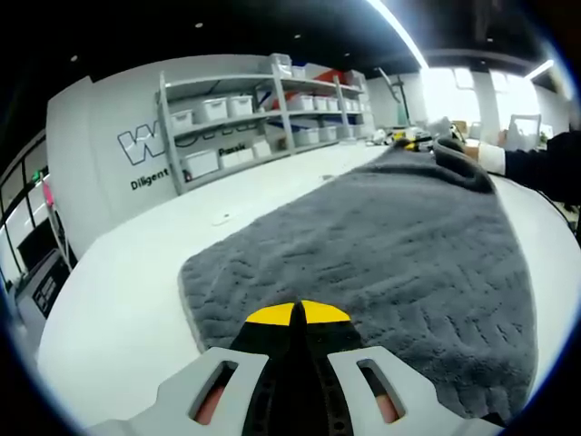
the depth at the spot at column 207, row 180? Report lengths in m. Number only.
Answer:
2.01
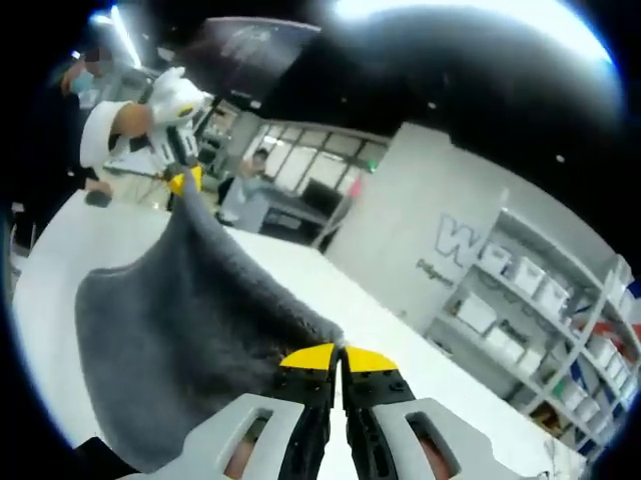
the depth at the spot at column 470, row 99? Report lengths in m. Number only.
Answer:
1.44
